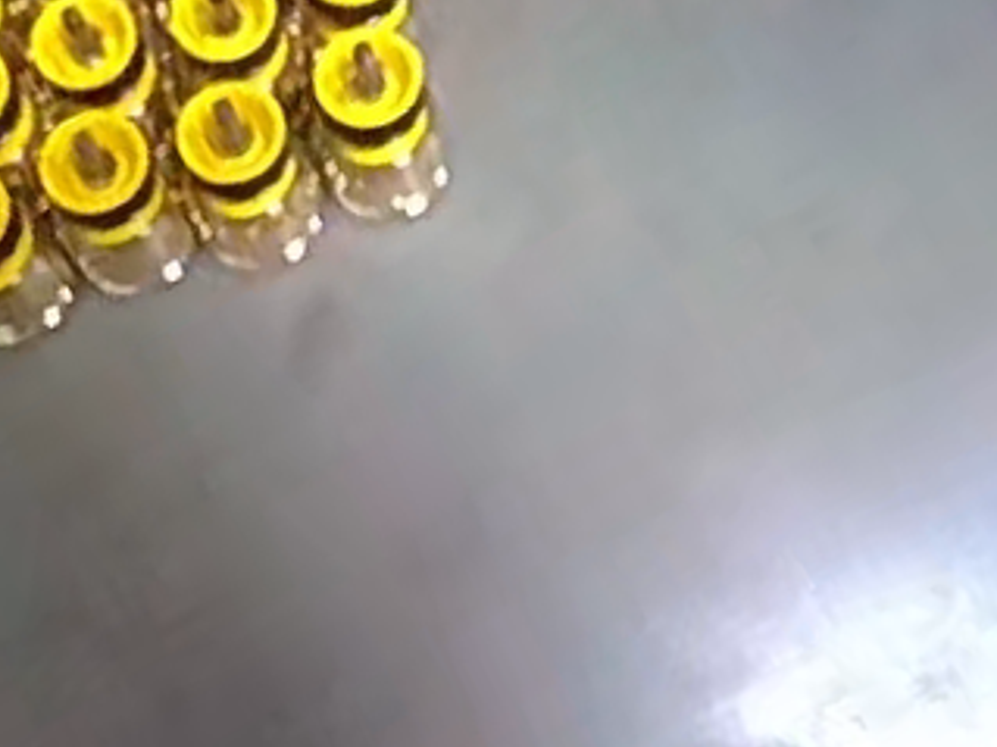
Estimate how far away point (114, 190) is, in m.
0.419
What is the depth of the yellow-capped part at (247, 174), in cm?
43.2
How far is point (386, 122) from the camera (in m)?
0.415
